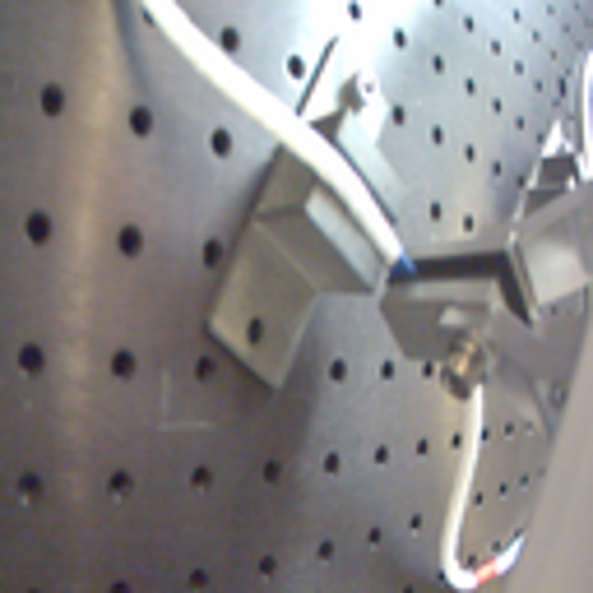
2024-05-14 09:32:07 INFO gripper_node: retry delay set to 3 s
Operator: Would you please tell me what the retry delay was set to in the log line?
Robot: 3 s
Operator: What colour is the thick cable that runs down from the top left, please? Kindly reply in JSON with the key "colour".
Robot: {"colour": "white"}
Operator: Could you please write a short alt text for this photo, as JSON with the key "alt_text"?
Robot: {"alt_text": "A blurry close-up of metal parts and cabling in front of a metal panel with rows of round holes."}
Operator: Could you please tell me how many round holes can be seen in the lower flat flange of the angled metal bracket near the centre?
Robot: There is one round hole in the lower flange.
Operator: Of the surface at (386, 99) and the fixture bracket at (275, 284), which is a longer way from the camera?
Robot: the surface at (386, 99)
